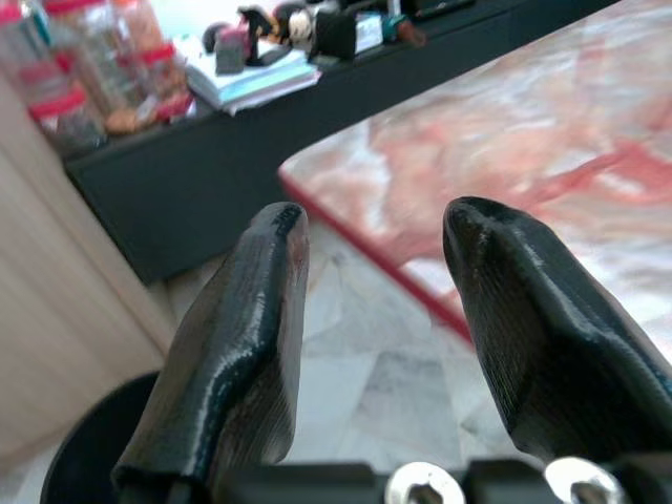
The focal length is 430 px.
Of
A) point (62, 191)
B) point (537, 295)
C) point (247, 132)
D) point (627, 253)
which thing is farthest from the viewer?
point (247, 132)

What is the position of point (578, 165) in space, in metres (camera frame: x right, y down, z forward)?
(0.147, -0.050, 0.251)

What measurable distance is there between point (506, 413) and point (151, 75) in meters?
1.112

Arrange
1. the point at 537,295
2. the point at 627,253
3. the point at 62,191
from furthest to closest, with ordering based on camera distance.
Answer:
1. the point at 62,191
2. the point at 627,253
3. the point at 537,295

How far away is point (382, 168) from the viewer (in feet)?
0.970

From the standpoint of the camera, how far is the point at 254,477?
5.2 cm

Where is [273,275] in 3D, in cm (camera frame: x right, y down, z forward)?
(-0.9, 0.4, 6.4)

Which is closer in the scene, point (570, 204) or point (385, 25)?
point (570, 204)

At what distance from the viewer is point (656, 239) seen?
7.63 inches

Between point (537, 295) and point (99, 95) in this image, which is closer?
point (537, 295)

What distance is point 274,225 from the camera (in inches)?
3.05

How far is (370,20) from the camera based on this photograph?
102.9cm

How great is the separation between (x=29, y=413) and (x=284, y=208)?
1.092 m

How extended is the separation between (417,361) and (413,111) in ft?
2.532

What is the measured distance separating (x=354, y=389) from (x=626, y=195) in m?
0.853

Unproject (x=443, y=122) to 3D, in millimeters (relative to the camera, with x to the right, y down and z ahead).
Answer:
(88, -99, 331)

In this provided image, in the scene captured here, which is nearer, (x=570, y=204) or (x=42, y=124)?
(x=570, y=204)

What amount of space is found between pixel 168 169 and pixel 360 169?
0.754 metres

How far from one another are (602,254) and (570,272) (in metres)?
0.159

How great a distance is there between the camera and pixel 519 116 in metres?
0.314

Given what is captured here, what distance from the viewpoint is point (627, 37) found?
0.386m

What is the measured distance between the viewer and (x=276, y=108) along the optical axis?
97.9 centimetres

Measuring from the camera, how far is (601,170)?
9.56 inches
